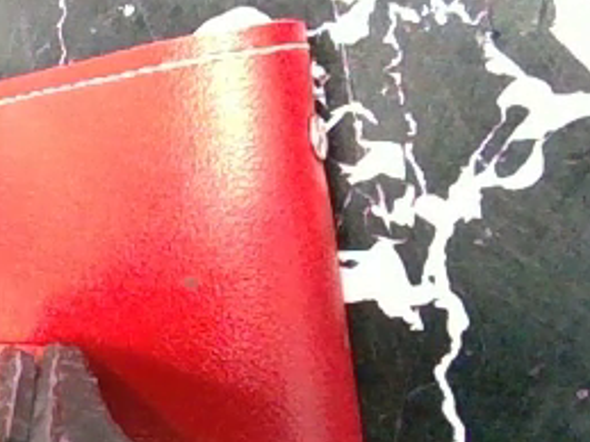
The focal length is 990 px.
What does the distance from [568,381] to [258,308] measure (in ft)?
0.134

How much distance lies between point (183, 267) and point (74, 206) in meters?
0.020

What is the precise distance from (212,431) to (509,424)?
4.0 centimetres

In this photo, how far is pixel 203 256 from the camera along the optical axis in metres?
0.137

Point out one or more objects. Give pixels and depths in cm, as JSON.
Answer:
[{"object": "card holder", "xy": [149, 265], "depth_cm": 14.1}]

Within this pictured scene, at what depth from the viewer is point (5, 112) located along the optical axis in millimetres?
147

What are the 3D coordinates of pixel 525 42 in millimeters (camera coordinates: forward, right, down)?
(133, 28, -22)

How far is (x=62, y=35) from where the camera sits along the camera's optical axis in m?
0.160

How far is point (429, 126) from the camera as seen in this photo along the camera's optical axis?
139 millimetres

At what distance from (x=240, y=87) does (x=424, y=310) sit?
4.0cm

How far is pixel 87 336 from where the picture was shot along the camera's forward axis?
0.146 metres

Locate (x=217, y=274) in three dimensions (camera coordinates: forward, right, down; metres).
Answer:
(0.137, -0.011, 0.007)

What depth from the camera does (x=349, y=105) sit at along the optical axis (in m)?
0.143

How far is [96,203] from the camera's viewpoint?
142mm

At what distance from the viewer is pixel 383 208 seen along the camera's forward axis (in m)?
0.143
